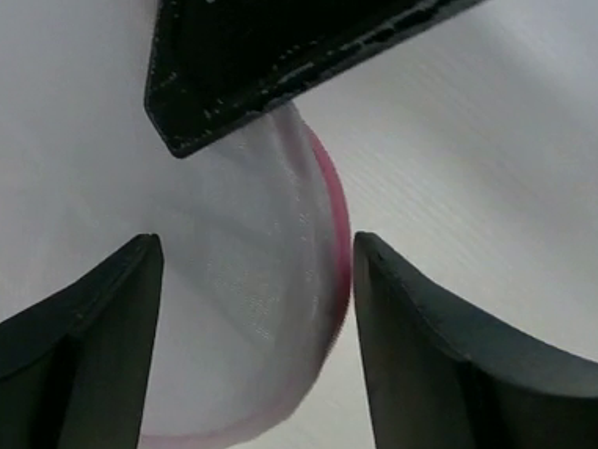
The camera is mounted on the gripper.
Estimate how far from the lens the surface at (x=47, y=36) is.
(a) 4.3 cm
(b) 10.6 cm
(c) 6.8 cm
b

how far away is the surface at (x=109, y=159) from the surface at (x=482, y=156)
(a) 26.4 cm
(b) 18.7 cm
a

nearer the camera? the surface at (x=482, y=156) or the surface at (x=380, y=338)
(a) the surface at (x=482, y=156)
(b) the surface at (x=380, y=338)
b

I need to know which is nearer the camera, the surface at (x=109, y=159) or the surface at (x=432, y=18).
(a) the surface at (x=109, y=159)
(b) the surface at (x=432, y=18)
b

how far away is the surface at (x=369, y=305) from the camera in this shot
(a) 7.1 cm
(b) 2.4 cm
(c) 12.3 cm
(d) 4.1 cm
c

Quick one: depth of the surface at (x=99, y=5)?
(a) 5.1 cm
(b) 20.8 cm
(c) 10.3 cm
c

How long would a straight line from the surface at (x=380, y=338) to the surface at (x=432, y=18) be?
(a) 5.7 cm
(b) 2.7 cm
a

